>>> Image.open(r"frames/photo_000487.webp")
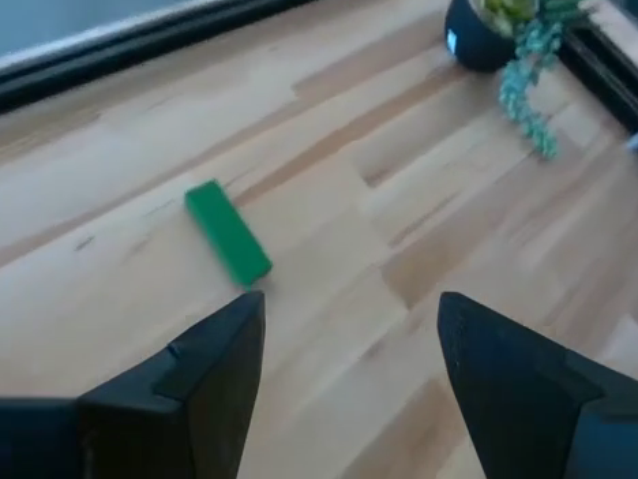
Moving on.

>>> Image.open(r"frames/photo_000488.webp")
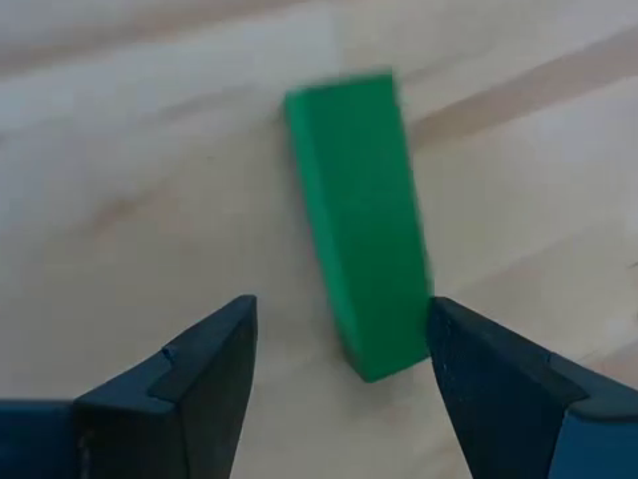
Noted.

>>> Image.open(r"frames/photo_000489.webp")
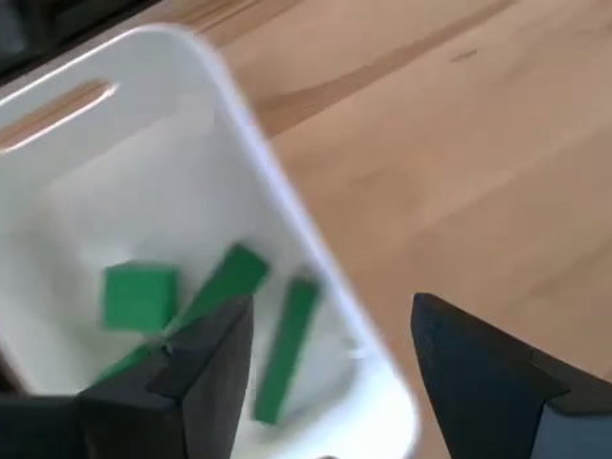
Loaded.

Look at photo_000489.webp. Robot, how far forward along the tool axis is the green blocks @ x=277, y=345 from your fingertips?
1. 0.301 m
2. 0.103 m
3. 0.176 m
2
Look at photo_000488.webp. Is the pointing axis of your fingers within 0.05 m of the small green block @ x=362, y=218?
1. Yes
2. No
1
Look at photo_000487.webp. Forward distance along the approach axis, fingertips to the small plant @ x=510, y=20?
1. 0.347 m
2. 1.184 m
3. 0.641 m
1
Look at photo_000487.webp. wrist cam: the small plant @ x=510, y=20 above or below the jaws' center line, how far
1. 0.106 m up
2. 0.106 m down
1
